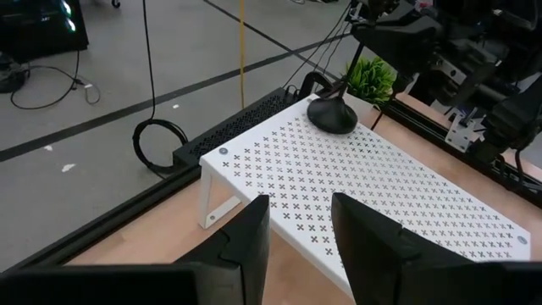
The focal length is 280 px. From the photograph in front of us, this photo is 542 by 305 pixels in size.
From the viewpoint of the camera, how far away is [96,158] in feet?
4.563

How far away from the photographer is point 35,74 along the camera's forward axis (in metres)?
1.703

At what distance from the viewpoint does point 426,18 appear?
0.282 metres

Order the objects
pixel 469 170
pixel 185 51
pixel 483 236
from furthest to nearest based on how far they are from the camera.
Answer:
1. pixel 185 51
2. pixel 469 170
3. pixel 483 236

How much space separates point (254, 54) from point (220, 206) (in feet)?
8.147

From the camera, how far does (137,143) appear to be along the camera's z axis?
1341mm

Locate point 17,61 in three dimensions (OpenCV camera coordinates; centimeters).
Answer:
(-165.4, -60.9, 175.8)

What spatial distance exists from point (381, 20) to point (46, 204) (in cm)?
144.0

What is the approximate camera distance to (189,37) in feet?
8.403

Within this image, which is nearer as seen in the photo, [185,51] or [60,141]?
[60,141]

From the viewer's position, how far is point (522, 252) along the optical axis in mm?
288

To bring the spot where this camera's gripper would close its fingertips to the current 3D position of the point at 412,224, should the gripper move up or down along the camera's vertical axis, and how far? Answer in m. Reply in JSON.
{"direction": "down", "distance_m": 0.051}

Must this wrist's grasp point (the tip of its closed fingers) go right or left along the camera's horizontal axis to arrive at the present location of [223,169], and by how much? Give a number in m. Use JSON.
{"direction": "left", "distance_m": 0.059}

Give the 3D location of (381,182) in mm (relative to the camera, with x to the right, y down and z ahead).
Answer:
(124, 31, 314)

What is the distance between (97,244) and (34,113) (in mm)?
1649

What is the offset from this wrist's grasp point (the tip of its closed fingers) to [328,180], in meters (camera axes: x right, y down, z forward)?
(0.049, 0.007, 0.187)

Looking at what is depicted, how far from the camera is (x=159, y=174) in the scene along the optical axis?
4.576 feet

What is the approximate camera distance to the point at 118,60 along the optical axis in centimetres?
202.1

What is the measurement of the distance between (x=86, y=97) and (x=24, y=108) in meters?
0.298

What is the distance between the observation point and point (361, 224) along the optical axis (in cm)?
7.7

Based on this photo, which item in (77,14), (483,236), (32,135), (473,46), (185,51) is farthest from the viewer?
(185,51)

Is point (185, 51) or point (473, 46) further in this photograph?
point (185, 51)

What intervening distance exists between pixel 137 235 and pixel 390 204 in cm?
30.4

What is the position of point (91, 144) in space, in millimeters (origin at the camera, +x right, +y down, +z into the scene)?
(-966, -59, 1442)

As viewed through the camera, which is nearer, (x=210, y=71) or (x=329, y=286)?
(x=329, y=286)

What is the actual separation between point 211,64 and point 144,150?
113.4cm

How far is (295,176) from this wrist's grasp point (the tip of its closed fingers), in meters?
0.179
